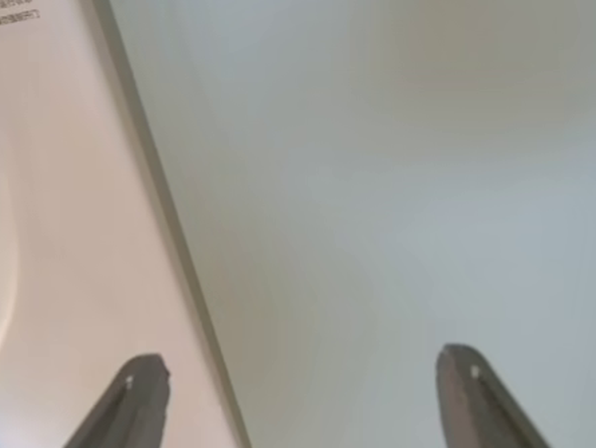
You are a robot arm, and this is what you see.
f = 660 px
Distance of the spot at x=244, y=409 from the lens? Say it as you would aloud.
forty-one centimetres
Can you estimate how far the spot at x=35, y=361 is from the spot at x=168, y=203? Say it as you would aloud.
fifteen centimetres
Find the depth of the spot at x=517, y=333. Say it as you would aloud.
thirty-five centimetres
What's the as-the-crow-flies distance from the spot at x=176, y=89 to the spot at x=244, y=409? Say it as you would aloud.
twenty-one centimetres
